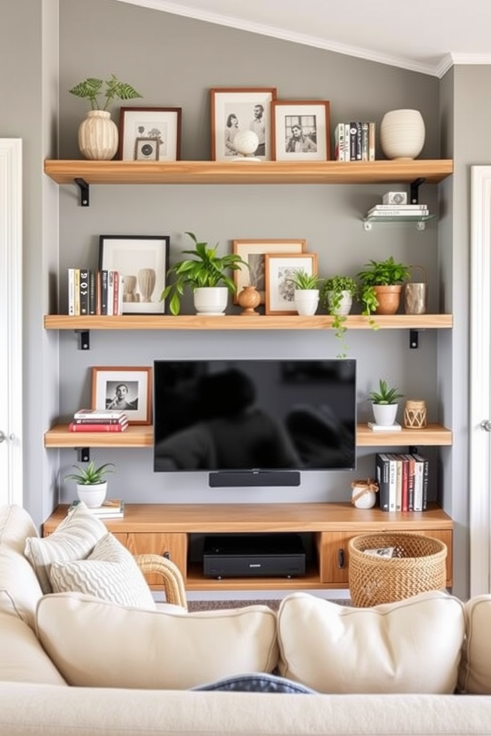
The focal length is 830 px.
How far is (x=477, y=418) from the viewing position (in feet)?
12.8

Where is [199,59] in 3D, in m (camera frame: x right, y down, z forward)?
(-0.23, -1.51, 4.09)

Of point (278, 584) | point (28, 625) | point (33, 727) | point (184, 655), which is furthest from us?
point (278, 584)

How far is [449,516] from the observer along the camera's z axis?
12.9 ft

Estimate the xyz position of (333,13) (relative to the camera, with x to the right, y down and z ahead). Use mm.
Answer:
(389, -1574, 3691)

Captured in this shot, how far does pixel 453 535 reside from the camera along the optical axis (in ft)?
12.8

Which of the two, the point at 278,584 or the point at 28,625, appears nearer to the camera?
the point at 28,625

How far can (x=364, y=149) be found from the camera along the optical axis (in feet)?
12.9

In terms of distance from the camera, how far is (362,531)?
3830mm

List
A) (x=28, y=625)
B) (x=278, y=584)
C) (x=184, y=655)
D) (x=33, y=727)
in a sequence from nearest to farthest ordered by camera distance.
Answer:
(x=33, y=727)
(x=184, y=655)
(x=28, y=625)
(x=278, y=584)

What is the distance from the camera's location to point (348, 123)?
4035mm

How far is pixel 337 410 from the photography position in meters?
3.98

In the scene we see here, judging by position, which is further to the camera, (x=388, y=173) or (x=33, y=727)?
(x=388, y=173)

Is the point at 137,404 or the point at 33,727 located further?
the point at 137,404

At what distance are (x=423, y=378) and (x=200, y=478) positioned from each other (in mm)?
1235

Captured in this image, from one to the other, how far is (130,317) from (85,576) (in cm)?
211

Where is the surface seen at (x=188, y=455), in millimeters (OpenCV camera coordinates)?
(-270, 416, 3967)

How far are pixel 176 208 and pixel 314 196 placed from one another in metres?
0.69

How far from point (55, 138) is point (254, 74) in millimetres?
1022

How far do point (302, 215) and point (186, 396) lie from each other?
108 cm

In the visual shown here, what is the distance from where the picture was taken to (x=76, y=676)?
146cm

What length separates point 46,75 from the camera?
3.82 meters

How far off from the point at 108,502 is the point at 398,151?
2.17 metres
